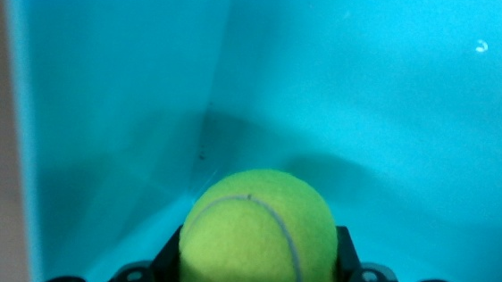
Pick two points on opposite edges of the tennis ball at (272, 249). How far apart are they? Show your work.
True size: about 5.5 cm
Edges: (179, 249), (336, 249)
Size in pixels = 336 - 179 = 157 px
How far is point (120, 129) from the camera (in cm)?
12.0
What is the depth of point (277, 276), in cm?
10.7
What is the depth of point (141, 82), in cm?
11.8
